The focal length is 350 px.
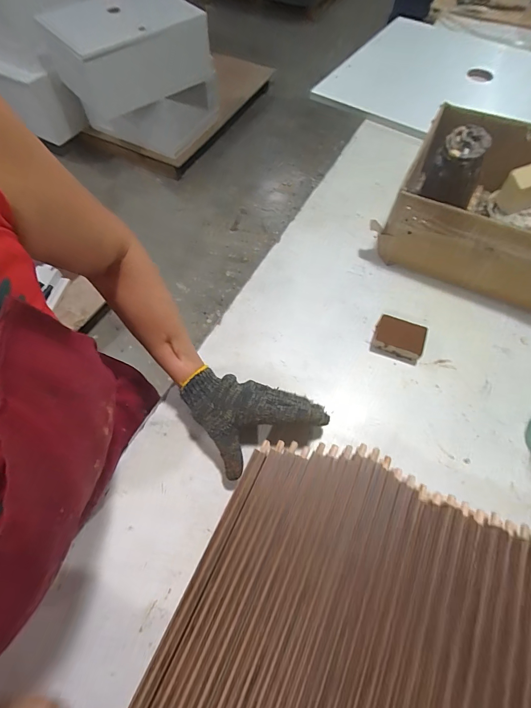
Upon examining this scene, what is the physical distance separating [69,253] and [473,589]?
1.637 ft

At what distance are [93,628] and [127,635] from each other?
38 mm

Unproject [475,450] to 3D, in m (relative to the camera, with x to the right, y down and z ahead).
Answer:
(0.272, 0.126, 0.451)

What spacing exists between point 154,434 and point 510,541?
424mm

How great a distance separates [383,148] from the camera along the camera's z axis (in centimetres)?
73.9

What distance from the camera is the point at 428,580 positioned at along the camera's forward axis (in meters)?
0.35

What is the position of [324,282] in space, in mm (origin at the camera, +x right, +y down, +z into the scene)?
(99, -121, 586)

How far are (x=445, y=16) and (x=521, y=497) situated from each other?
136.2cm

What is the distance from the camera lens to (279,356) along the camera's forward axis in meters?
0.52

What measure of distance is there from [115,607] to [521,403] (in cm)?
56.8

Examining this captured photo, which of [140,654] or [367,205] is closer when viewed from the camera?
[140,654]

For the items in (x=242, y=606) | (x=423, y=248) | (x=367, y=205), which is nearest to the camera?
(x=242, y=606)

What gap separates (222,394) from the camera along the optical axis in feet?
1.39

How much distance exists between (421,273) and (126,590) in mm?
606

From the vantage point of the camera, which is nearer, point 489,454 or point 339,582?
point 339,582

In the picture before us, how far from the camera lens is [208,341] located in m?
0.54

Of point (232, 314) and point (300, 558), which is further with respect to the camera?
point (232, 314)

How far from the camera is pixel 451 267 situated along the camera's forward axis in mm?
545

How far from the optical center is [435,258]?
547mm

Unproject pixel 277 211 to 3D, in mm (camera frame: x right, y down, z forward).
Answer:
(68, -790, 1925)

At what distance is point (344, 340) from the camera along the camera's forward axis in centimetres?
53.7

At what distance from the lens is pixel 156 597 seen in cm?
38.3

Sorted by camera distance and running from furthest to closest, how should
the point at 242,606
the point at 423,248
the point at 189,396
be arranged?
the point at 423,248
the point at 189,396
the point at 242,606
